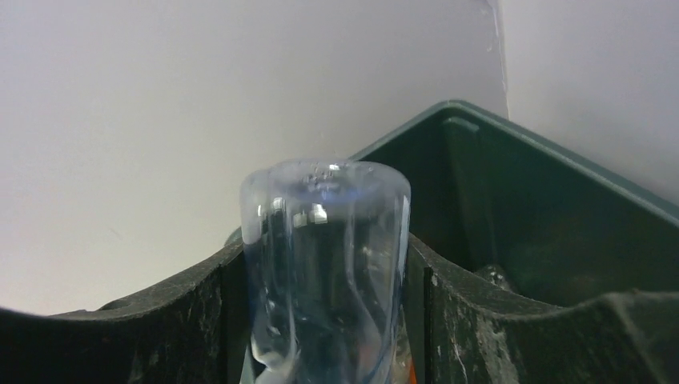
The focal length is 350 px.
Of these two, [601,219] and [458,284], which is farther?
[601,219]

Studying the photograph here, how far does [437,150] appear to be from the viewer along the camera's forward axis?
13.98 inches

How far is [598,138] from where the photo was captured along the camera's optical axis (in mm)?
305

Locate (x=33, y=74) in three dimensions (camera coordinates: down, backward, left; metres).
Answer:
(-0.115, -0.328, 0.295)

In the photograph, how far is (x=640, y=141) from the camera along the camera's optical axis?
0.266 metres

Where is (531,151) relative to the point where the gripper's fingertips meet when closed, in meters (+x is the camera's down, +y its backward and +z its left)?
(-0.052, -0.119, -0.154)

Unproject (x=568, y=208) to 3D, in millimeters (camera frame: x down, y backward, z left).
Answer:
(11, -265, -174)

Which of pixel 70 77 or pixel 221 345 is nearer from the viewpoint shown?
pixel 221 345

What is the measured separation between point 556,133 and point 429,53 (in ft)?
0.521

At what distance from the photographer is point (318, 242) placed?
11.9 centimetres

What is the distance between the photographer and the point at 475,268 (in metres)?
0.467

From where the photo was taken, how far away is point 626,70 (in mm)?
247

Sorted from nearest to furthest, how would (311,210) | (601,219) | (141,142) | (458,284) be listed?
(458,284) < (311,210) < (601,219) < (141,142)

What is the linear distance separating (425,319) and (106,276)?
0.581 meters

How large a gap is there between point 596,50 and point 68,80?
47.0cm

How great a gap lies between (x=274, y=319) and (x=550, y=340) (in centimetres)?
9.7

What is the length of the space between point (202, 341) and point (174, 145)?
1.196ft

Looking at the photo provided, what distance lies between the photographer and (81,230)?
1.513 ft

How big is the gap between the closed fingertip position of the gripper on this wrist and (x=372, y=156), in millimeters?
199

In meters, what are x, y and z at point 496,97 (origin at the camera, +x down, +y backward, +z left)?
(-0.121, -0.427, -0.191)

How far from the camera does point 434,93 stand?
41.1cm

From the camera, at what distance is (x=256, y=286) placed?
0.121 metres

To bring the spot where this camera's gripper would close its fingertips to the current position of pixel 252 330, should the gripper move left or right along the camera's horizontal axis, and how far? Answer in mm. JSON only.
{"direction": "left", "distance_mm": 26}

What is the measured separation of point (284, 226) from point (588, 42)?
0.290 m

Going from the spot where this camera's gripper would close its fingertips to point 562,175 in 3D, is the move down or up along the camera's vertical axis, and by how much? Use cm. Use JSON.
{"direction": "up", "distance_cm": 3.2}

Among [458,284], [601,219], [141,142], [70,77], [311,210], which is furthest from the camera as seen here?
[141,142]

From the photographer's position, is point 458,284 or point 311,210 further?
point 311,210
